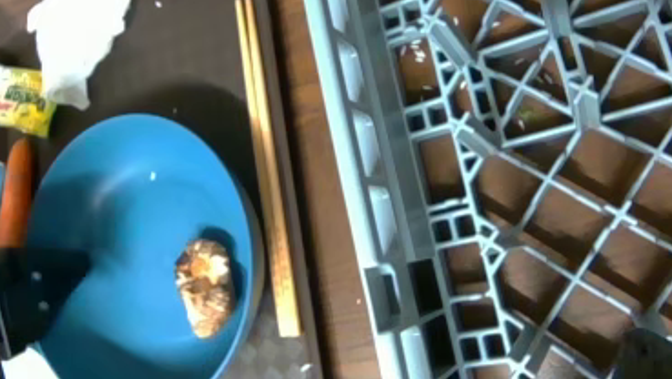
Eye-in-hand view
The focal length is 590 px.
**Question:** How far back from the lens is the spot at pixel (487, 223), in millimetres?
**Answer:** 335 mm

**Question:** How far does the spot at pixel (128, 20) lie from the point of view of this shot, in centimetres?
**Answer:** 46.7 cm

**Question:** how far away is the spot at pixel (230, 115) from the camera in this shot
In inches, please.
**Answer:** 16.6 in

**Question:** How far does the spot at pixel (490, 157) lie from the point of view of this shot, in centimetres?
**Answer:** 34.5 cm

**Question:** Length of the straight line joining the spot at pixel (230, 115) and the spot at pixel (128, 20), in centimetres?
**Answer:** 13.2 cm

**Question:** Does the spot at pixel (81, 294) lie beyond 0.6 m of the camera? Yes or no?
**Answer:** No

